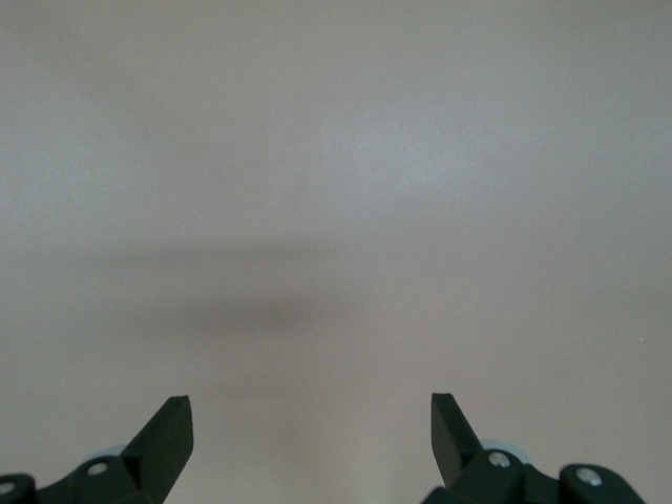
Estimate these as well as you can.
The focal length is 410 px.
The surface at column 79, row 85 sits 22.2 inches from the camera.
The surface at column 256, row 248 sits 23.6 inches from the camera.
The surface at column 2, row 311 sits 24.4 inches from the camera.
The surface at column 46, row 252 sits 23.8 inches from the camera.
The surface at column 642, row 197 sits 22.9 inches from the camera.
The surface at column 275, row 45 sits 21.7 inches from the camera.
